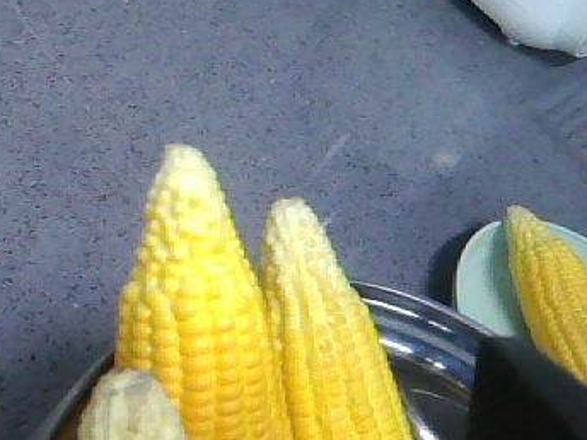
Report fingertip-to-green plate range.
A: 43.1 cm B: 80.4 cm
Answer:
A
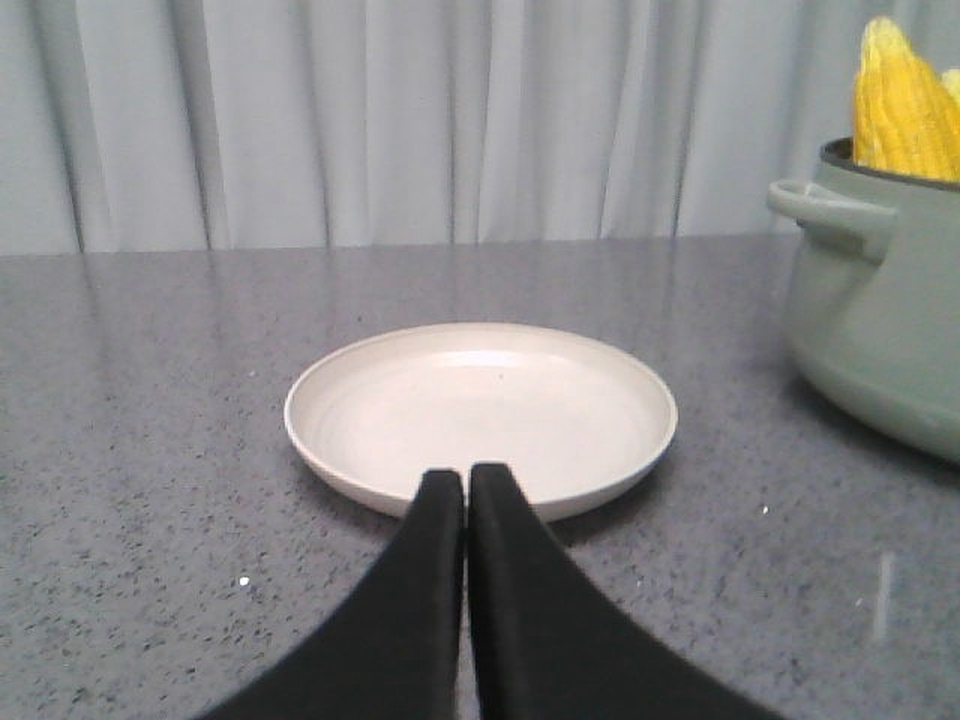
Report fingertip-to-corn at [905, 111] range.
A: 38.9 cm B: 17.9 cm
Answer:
A
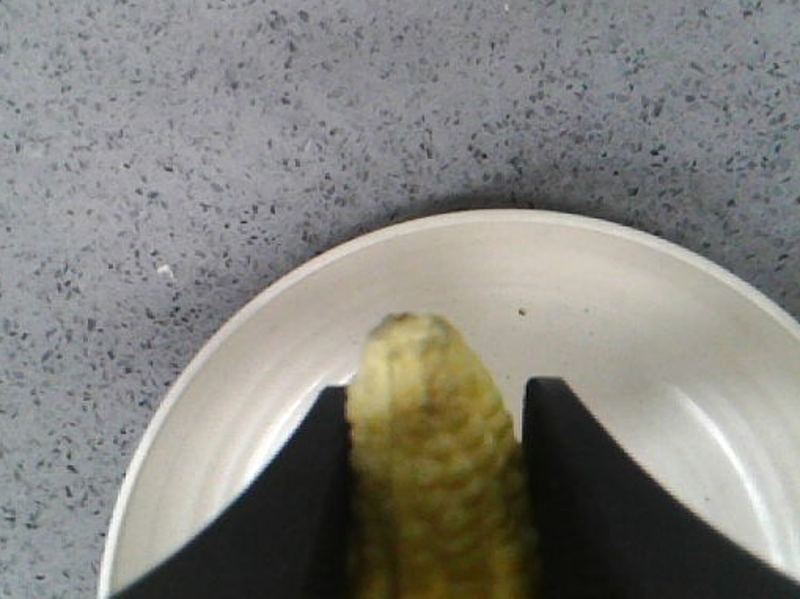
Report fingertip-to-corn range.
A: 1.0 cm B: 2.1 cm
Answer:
B
